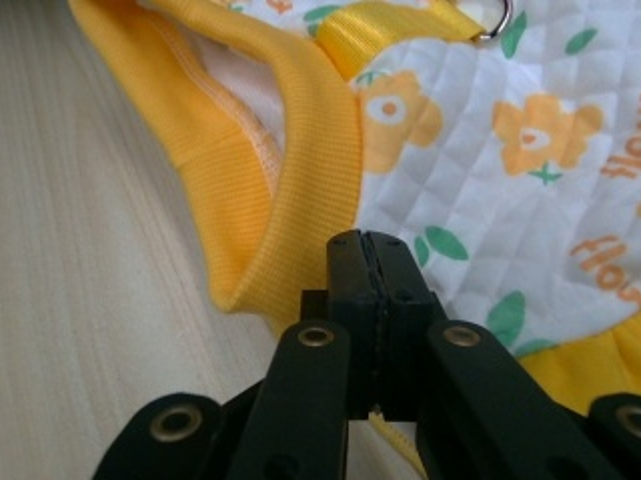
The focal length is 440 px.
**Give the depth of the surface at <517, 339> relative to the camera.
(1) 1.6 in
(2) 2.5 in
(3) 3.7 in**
3

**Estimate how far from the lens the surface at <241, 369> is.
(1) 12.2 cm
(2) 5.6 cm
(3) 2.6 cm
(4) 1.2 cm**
1

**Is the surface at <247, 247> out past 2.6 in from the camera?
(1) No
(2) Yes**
2

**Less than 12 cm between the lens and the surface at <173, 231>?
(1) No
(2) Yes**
1

